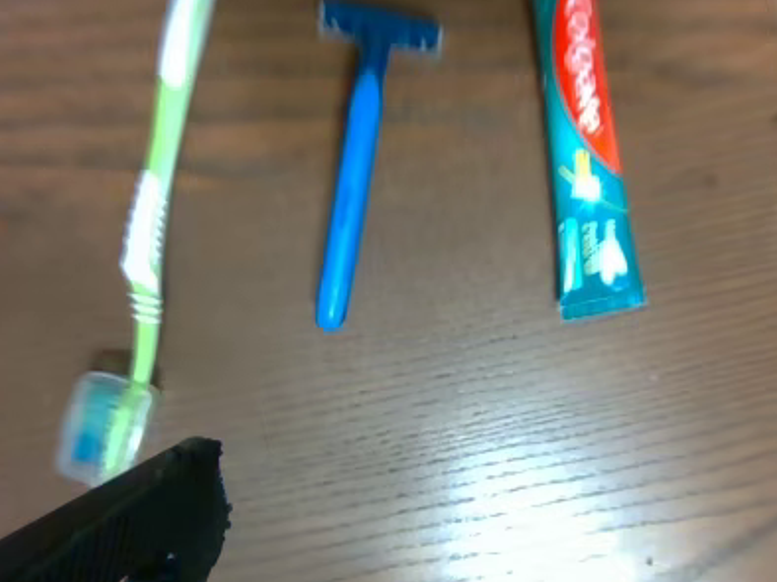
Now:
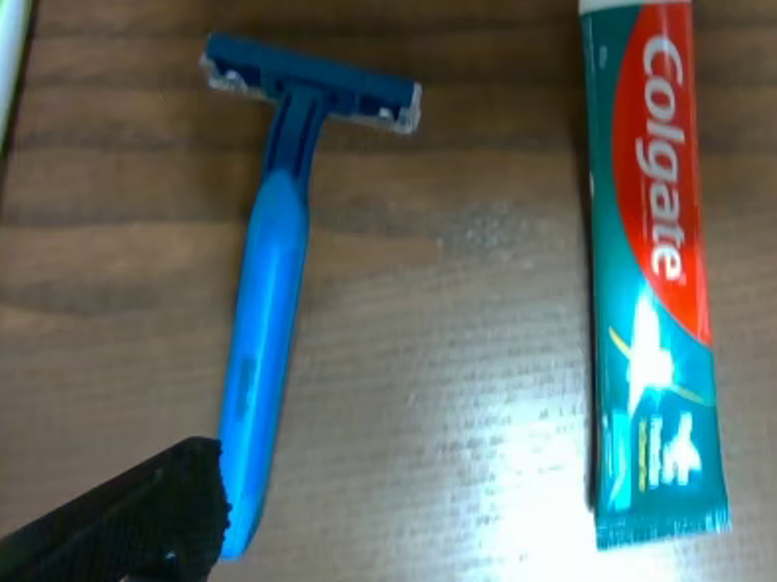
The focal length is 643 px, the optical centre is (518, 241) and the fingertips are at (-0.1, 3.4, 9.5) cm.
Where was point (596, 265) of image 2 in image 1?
[550, 129]
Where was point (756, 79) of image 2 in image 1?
[635, 25]
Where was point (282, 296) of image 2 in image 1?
[368, 151]
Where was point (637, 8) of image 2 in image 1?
out of view
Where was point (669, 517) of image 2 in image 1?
[607, 297]
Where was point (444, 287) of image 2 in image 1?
[458, 153]
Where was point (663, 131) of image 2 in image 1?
[583, 40]
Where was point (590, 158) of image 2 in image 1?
[542, 65]
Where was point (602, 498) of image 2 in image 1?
[563, 282]
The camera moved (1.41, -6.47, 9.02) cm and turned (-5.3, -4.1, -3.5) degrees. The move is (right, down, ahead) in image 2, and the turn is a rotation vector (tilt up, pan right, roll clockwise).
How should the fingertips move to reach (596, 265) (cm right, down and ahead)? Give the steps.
Same point in image 1: (550, 129)
Lens distortion: small
Corrected for the turn = (550, 129) rotated by (5.3, 4.1, 3.5) degrees = (606, 69)
Disparity in y = 69 - 265 = -196 px
Pixels from centre = 69 - 241 = -172 px
Depth = (focal length * move down - pixels from centre * move ahead) / disparity = (643 * (-6.47) - (-172) * 9.02) / (-196) = (-4160.21 - (-1551.44)) / (-196) = -2608.77 / (-196) = 13.3 cm
Right of the camera = (x - centre x) * depth / focal length = (596 - 518) * 13.3 / 643 = 1.6 cm
Down from the camera = (y - centre y) * depth / focal length = (265 - 241) * 13.3 / 643 = 0.5 cm
From the fingertips = (right, down, depth) - fingertips = (1.6, 0.5, 13.3) - (-0.1, 3.4, 9.5) = (1.7, -2.9, 3.8) cm
Is that point where the fingertips would close? no
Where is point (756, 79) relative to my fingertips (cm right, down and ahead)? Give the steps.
Same point in image 1: (635, 25)
Lens distortion: small
Corrected for the turn = (635, 25) rotated by (5.3, 4.1, 3.5) degrees = (704, -38)
Disparity in y = -38 - 79 = -117 px
Pixels from centre = -38 - 241 = -279 px
Depth = (focal length * move down - pixels from centre * move ahead) / disparity = (643 * (-6.47) - (-279) * 9.02) / (-117) = (-4160.21 - (-2516.58)) / (-117) = -1643.63 / (-117) = 14.0 cm
Right of the camera = (x - centre x) * depth / focal length = (756 - 518) * 14.0 / 643 = 5.2 cm
Down from the camera = (y - centre y) * depth / focal length = (79 - 241) * 14.0 / 643 = -3.5 cm
From the fingertips = (right, down, depth) - fingertips = (5.2, -3.5, 14.0) - (-0.1, 3.4, 9.5) = (5.3, -6.9, 4.5) cm
Is that point where the fingertips would close? no
